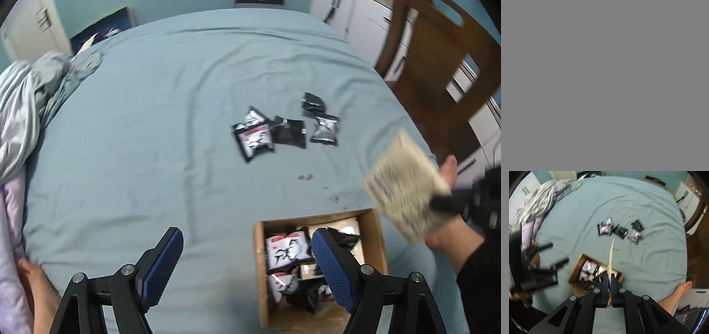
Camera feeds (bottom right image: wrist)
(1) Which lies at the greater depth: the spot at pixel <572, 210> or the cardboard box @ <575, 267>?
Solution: spot at pixel <572, 210>
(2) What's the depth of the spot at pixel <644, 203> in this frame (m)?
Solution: 0.414
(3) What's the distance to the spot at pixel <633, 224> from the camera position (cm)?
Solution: 35.5
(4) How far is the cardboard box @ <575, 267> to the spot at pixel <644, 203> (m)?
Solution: 0.566
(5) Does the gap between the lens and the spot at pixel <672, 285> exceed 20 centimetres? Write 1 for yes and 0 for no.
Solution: 1
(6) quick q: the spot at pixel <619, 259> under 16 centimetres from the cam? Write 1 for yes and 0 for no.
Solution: 0
